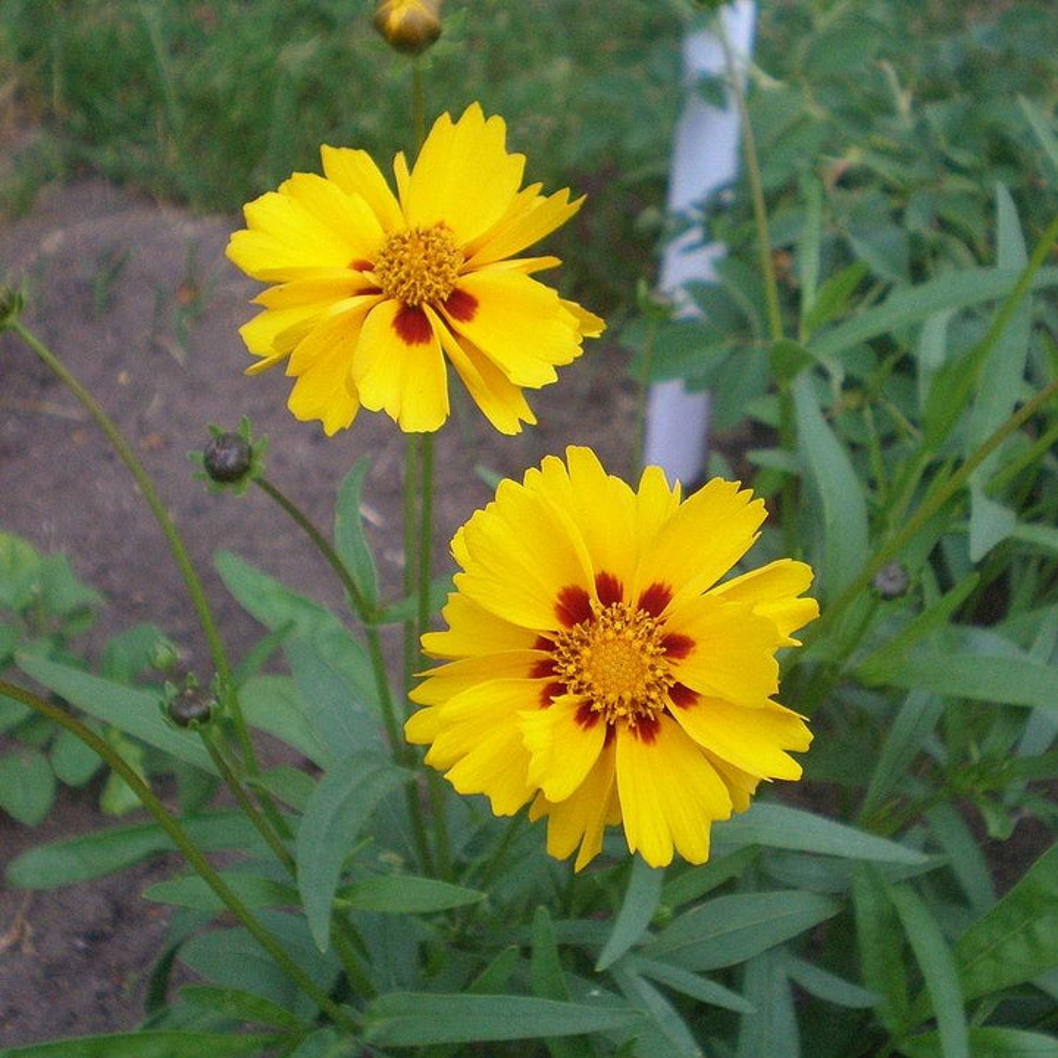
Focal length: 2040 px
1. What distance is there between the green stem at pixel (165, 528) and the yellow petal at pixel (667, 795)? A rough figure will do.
3 inches.
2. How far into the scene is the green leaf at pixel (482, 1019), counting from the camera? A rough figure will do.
10 inches.
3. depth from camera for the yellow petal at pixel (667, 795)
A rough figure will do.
10 inches.
